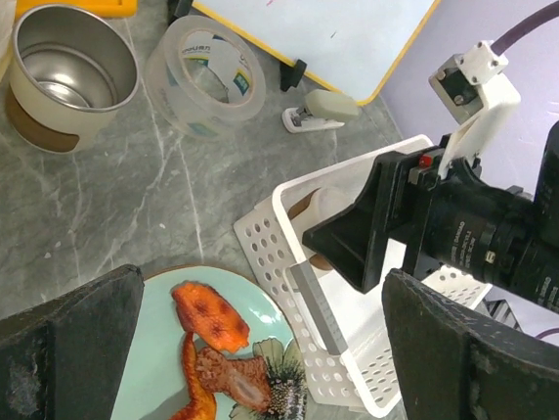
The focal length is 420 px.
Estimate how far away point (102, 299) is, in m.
0.116
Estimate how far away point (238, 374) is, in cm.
34.4
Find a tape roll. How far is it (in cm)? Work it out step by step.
Location: (193, 93)
Opposite edges: (161, 39), (247, 119)
Size in pixels = √((247 − 161)² + (119 − 39)²) = 117 px
Physical size ≈ 10.2 cm
Distance = focal length × physical size / size in pixels = 420 × 10.2 / 117 = 36.6 cm
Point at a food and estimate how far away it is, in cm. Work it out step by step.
Location: (207, 316)
Opposite edges: (177, 287), (239, 349)
Size in pixels = √((239 − 177)² + (349 − 287)²) = 88 px
Physical size ≈ 7.2 cm
Distance = focal length × physical size / size in pixels = 420 × 7.2 / 88 = 34.4 cm
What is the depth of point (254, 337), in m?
0.376
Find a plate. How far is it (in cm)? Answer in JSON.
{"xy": [152, 396], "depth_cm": 31.7}
